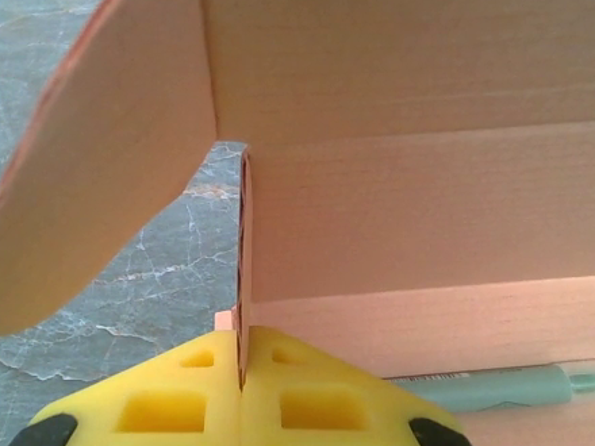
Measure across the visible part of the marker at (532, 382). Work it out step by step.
Physical span ≈ 1.1 cm
Endpoints: (531, 367), (534, 404)
Span in pixels = √((534 - 531)² + (404 - 367)²) = 37 px
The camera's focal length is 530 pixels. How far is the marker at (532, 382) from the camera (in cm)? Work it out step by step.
Distance from the camera = focal length × physical span / span in pixels = 530 × 1.1 / 37 = 15.8 cm
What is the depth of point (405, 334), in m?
0.148
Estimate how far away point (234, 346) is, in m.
0.084
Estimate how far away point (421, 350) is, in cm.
15.3
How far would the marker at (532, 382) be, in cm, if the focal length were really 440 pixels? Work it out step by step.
Distance from the camera = focal length × physical span / span in pixels = 440 × 1.1 / 37 = 13.1 cm
